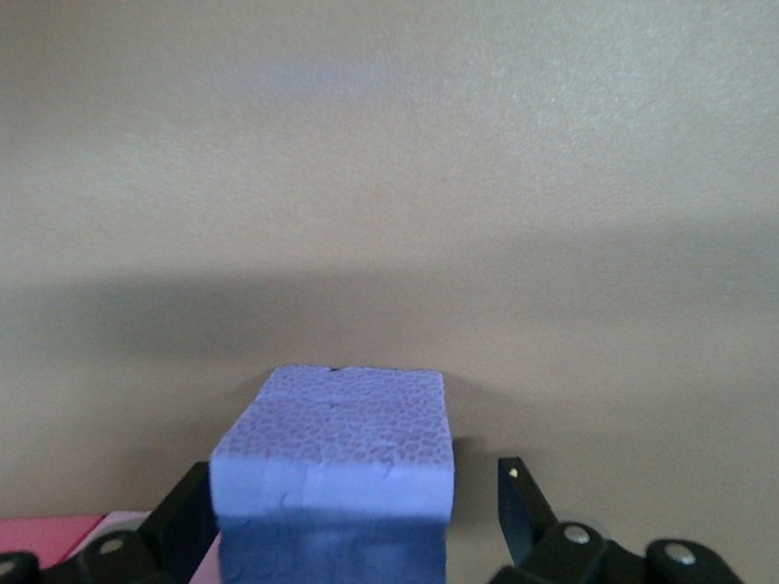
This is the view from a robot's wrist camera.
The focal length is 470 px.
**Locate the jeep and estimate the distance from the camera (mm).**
No jeep visible.

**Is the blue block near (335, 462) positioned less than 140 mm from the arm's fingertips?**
Yes.

